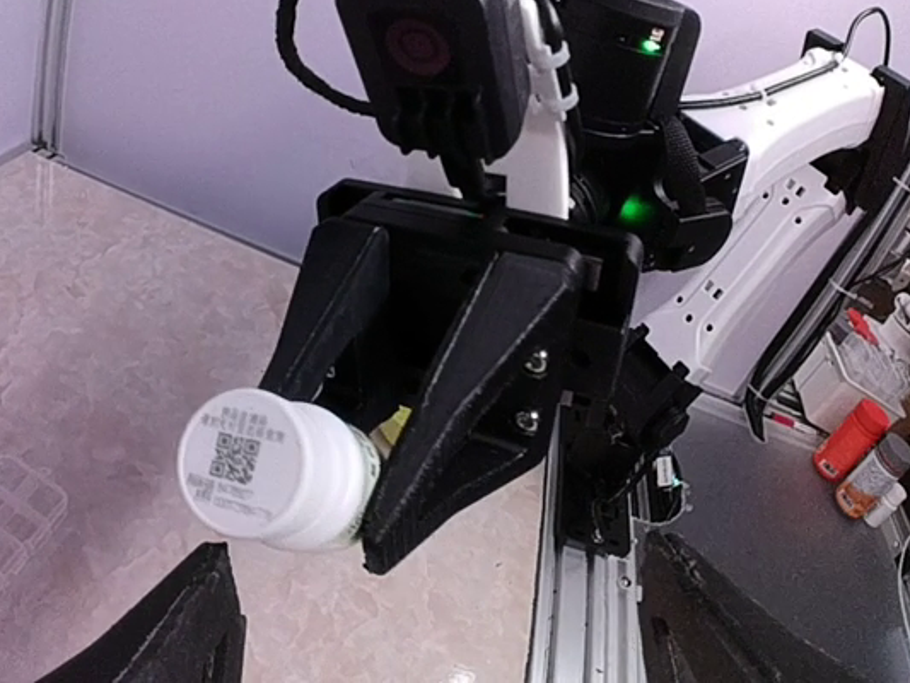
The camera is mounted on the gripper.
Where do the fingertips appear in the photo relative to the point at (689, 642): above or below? above
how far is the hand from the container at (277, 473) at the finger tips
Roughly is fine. approximately 3 centimeters
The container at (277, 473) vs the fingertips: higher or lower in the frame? higher
